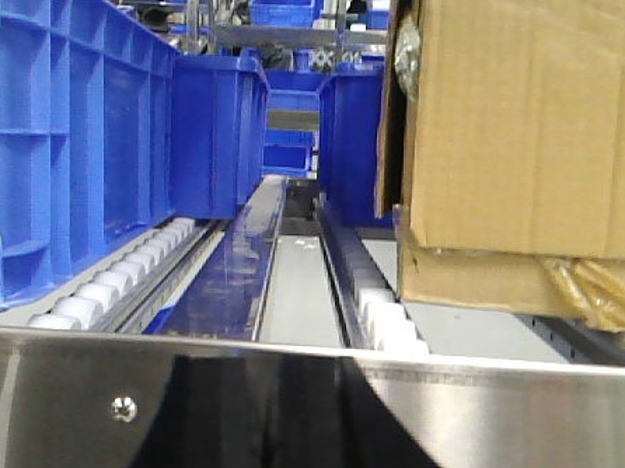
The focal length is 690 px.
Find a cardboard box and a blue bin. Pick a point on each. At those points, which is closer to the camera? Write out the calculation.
Cardboard box: at (545, 164), depth: about 39.9 cm
Blue bin: at (217, 129), depth: about 74.5 cm
Compare the depths: 39.9 < 74.5
Closer to the camera: cardboard box
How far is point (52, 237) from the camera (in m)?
0.369
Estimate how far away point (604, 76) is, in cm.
39.1
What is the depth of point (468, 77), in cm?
39.9
